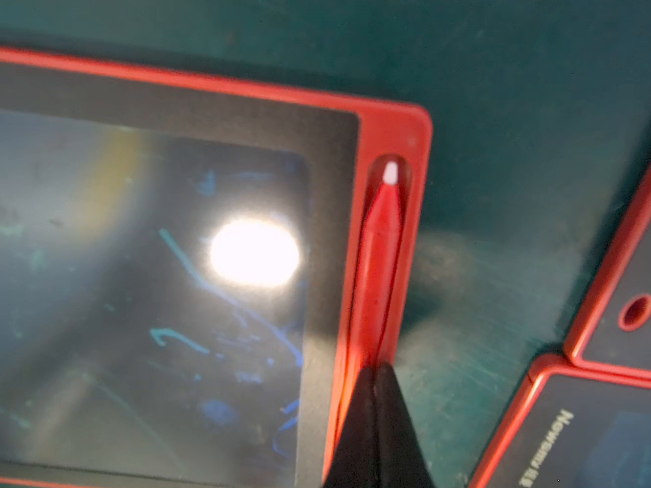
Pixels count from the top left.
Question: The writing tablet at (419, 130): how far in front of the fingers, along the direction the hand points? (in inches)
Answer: around 0.3 in

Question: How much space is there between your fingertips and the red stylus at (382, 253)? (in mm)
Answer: around 43 mm

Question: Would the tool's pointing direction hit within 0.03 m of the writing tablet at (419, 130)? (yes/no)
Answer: no

